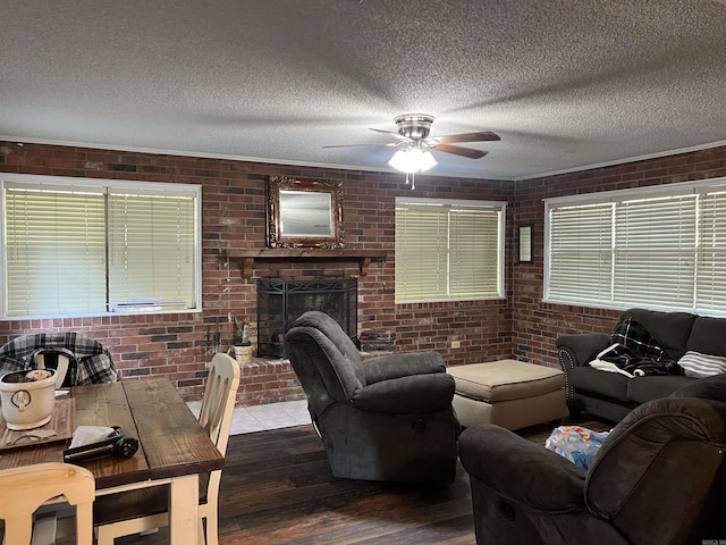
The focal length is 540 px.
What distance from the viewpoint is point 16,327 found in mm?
4363

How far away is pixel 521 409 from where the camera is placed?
4.02m

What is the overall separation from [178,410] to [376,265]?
3836 millimetres

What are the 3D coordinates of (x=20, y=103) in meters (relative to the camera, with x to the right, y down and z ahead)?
(-2.08, -1.02, 3.29)

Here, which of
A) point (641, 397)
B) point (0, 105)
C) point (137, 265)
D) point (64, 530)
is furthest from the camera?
point (137, 265)

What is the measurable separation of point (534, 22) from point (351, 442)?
2.34 m

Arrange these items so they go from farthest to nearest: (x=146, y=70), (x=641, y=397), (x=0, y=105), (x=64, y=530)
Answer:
1. (x=641, y=397)
2. (x=0, y=105)
3. (x=146, y=70)
4. (x=64, y=530)

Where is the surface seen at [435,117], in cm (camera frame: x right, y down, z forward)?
(48, -102, 358)

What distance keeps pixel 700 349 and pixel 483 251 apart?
2800mm

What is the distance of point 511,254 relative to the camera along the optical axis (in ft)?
22.1

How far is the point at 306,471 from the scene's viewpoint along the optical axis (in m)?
3.42

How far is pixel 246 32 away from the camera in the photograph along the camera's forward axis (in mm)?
2240

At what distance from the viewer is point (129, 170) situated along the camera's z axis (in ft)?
15.4

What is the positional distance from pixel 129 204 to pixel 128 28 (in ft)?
9.12

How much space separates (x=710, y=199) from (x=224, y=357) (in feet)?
14.4

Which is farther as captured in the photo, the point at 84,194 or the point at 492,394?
the point at 84,194

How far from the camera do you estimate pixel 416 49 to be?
2.40 m

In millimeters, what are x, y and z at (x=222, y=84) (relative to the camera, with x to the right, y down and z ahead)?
(-750, -1005, 2902)

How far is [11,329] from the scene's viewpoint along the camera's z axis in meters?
4.35

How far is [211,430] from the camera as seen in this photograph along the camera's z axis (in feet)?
7.11

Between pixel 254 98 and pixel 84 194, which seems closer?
pixel 254 98

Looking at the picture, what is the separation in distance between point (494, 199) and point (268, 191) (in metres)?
2.86

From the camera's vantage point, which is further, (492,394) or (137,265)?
(137,265)
